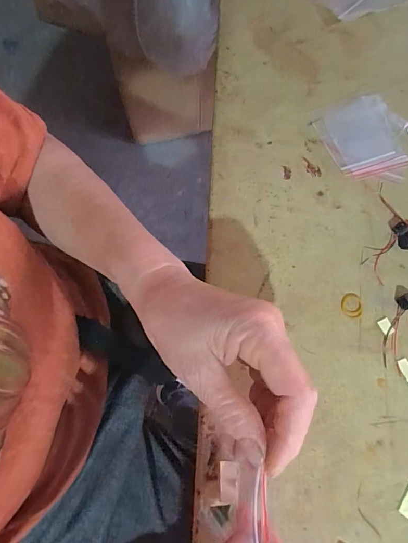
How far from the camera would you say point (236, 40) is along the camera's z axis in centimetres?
38.5

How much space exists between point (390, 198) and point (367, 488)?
9.64 inches

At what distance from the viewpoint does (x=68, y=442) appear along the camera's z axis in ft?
1.233

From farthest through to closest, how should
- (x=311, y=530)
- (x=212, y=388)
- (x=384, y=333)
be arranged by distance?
1. (x=384, y=333)
2. (x=311, y=530)
3. (x=212, y=388)

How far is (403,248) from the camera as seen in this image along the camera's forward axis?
32.3 centimetres

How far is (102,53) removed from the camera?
0.817 m

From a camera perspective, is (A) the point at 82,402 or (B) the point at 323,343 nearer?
(B) the point at 323,343

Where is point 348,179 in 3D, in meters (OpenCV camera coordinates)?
(0.141, -0.090, 0.343)

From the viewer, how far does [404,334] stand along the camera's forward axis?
306 mm

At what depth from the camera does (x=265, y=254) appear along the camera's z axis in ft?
1.058

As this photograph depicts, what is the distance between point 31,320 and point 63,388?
0.081 meters

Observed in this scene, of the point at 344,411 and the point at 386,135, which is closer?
the point at 344,411

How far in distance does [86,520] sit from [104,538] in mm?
29

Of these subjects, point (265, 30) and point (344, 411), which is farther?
point (265, 30)

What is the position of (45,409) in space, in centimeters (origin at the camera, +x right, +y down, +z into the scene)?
(-13.3, 11.5, 31.3)

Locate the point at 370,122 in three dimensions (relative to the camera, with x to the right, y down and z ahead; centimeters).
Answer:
(17.2, -15.3, 35.8)

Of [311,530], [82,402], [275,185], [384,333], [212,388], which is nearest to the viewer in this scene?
[212,388]

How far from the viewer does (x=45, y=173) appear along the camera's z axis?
310 millimetres

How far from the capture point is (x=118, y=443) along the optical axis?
441 mm

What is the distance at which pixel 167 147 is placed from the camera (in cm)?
118.6

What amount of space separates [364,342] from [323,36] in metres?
0.337

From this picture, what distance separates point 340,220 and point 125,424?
339mm

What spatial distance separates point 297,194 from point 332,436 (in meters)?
0.208
